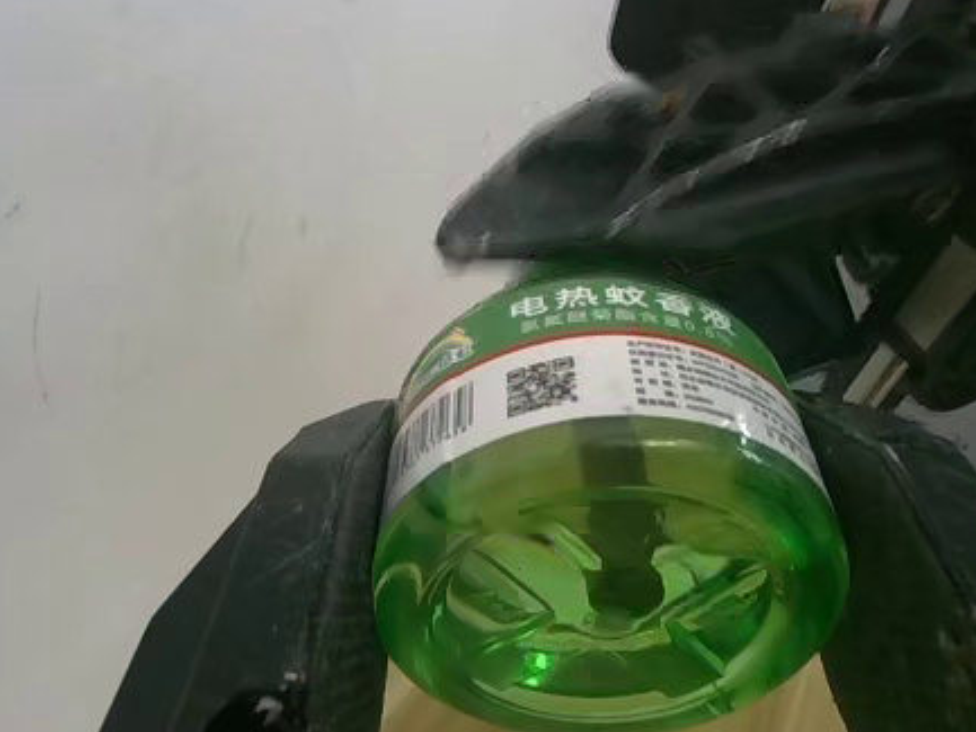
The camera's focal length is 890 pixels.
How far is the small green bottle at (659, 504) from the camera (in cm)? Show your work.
Real span: about 3.7 cm
Edge pixels: (386, 504), (828, 504)
Span in pixels = 828 - 386 = 442 px
Distance = focal length * real span / span in pixels = 890 * 3.7 / 442 = 7.5 cm
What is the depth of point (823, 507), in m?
0.074
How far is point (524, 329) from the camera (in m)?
0.081
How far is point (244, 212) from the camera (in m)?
0.357
